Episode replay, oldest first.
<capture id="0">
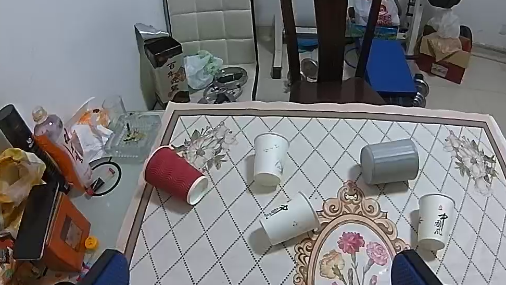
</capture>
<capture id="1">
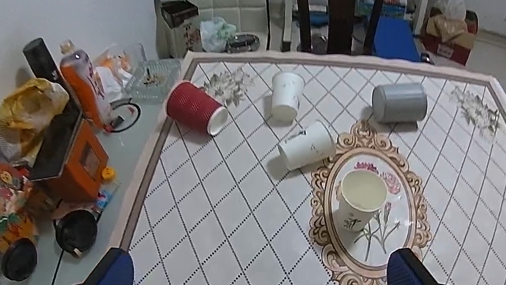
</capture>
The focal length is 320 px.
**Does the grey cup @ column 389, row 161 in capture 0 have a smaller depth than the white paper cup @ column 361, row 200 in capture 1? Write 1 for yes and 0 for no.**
0

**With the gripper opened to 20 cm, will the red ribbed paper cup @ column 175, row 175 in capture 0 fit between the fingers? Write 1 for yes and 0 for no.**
1

